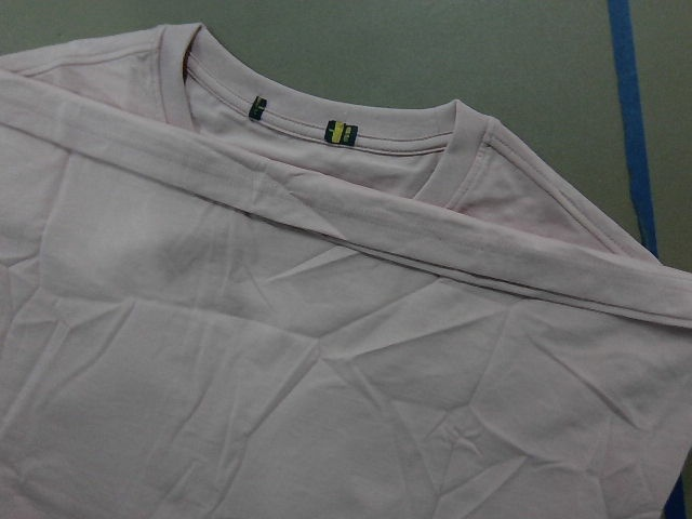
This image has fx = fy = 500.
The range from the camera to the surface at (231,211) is 28.8 cm.
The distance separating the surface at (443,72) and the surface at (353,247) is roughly 10.5 cm.
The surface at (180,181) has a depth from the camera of 29.1 cm.
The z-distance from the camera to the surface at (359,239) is 27.9 cm.
